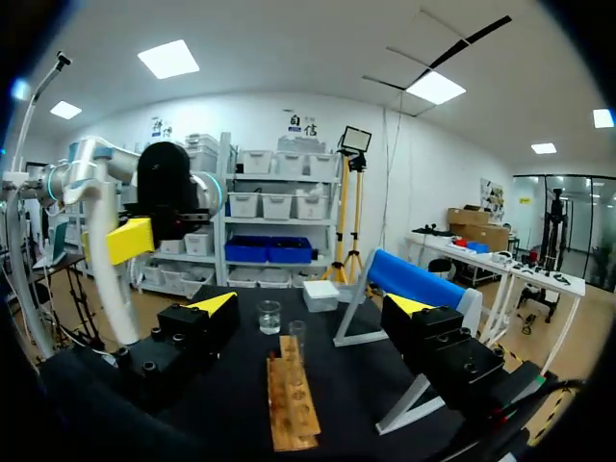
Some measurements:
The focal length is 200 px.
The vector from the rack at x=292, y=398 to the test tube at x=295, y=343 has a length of 0.10 m.
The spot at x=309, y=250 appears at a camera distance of 1.92 m.
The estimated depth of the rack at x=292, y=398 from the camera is 0.22 m.
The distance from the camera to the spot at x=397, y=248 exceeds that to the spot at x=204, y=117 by 0.63 m.
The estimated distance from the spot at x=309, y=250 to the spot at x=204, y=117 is 2.17 m.
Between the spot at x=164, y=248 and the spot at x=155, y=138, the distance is 1.61 m.
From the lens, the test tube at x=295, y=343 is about 0.24 m away.
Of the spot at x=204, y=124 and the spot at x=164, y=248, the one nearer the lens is the spot at x=164, y=248.
